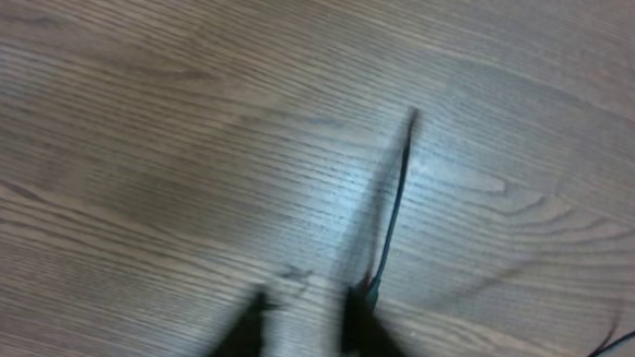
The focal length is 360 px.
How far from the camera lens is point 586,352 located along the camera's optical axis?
321 mm

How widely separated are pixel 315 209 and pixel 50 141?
203 millimetres

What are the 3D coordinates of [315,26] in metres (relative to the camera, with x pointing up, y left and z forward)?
(0.119, 0.002, 0.276)

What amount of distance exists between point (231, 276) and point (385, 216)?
5.20 inches

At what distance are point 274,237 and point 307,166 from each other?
62 millimetres

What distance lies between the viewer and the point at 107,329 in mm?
270

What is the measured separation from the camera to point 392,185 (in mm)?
290

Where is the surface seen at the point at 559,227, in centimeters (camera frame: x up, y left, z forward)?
(-4.3, -21.2, 31.1)

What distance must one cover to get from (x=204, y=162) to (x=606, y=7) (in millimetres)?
362

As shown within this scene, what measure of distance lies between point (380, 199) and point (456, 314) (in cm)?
12.1

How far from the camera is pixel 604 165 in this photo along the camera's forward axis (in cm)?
31.3

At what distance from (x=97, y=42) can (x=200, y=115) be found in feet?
0.298

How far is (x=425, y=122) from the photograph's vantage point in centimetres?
29.1

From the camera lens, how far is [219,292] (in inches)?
10.98

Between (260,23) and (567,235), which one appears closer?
(260,23)

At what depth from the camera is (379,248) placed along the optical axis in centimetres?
29.2

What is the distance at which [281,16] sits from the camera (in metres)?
0.272

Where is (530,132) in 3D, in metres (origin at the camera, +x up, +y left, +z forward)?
(0.039, -0.182, 0.303)

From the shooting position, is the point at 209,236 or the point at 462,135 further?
the point at 462,135

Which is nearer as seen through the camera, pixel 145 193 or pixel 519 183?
pixel 145 193

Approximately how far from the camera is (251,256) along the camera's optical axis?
11.03 inches
